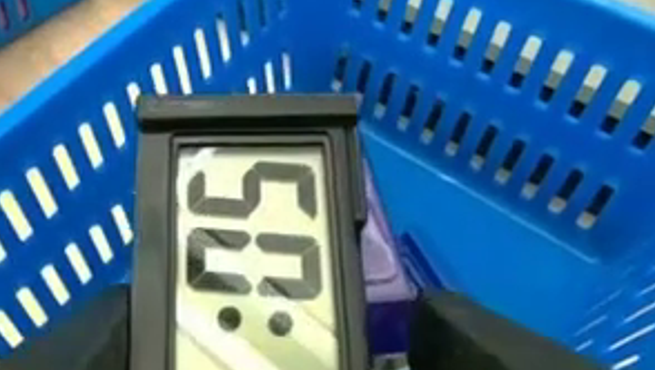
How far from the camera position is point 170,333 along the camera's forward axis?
0.092 meters

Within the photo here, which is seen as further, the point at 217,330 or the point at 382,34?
the point at 382,34

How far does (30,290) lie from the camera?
0.145m

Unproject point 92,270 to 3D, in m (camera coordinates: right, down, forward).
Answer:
(-0.054, 0.020, 0.159)

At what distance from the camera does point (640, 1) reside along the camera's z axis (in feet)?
5.144

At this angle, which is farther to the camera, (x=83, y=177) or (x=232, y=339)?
(x=83, y=177)

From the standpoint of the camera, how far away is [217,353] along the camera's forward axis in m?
0.092

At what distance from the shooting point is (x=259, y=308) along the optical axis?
9.5cm

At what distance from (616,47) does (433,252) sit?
2.38 inches

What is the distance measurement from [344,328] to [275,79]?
0.110 metres

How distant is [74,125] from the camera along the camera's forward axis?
138 mm

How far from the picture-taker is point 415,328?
0.346 feet

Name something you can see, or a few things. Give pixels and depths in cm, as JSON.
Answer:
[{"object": "small dark-framed digital clock", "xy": [261, 297], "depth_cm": 9.5}]

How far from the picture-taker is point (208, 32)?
16.2cm

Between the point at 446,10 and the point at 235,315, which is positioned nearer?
the point at 235,315

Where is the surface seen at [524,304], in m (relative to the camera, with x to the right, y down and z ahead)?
(0.044, 0.028, 0.177)

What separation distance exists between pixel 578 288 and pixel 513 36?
0.061m
